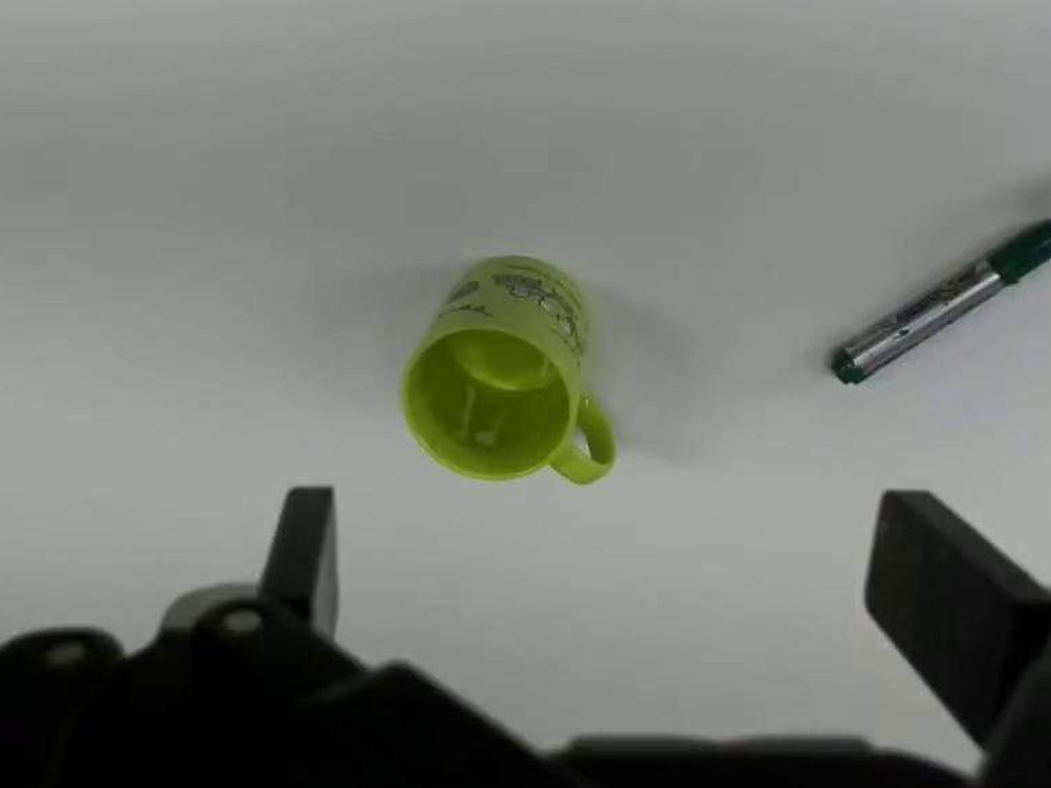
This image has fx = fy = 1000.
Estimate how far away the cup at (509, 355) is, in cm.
53.8
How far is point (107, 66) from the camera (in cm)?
54.7
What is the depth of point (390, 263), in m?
0.568
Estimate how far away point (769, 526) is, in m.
0.601
